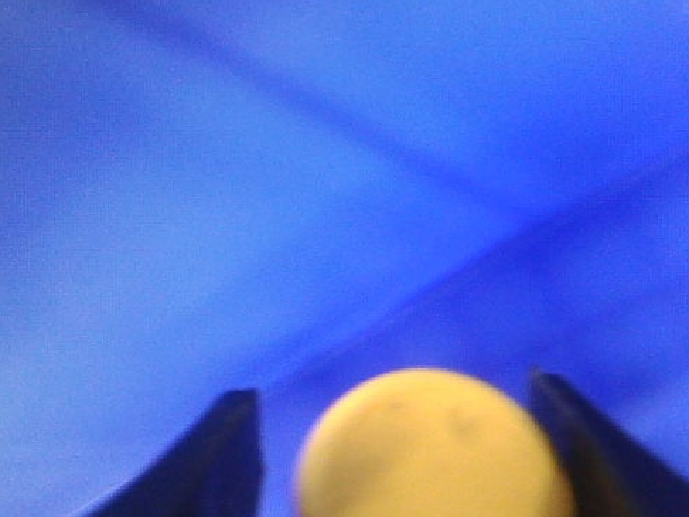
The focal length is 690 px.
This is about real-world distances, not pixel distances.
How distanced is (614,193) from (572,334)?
0.03 meters

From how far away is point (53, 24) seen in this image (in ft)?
0.26

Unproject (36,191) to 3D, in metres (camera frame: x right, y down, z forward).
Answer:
(-0.044, -0.010, 0.102)

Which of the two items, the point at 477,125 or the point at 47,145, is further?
the point at 477,125

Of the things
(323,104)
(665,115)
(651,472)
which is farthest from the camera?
(665,115)

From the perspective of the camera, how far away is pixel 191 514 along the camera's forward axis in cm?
8.3

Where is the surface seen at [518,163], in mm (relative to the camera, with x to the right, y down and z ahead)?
(33, -18, 132)

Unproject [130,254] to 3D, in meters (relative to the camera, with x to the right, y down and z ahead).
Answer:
(-0.037, -0.001, 0.122)

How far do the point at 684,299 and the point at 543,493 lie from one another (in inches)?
2.33

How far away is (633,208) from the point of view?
145mm

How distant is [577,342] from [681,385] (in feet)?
0.07

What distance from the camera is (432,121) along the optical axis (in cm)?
11.3

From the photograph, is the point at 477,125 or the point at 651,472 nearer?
the point at 651,472

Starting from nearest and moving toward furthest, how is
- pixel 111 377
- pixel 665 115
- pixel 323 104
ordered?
pixel 323 104
pixel 665 115
pixel 111 377

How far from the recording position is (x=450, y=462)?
4.38 inches

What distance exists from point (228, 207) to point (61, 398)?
77 millimetres

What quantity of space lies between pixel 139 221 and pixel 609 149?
0.09 meters

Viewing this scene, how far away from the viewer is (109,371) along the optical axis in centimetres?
16.1

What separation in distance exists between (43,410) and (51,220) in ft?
0.25

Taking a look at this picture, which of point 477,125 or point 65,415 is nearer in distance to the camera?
point 477,125

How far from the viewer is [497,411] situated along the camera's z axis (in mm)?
117

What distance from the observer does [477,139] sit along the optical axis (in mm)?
121

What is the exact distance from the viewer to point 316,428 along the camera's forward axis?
0.13 meters
